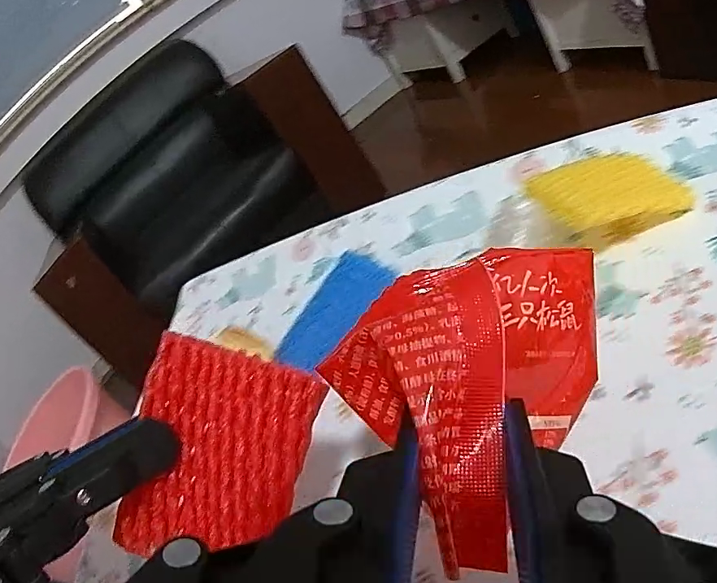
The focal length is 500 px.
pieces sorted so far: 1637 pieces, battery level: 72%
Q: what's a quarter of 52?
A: it's 13
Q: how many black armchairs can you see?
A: just one
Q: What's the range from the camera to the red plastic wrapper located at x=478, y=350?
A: about 116 millimeters
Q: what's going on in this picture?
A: a gripper is holding a crinkly wrapper over a table with a floral cover and some colorful textured pads, with an armchair behind it.
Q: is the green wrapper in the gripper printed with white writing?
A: the wrapper's red, but yes
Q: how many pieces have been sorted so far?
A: 1637 pieces have been sorted so far.
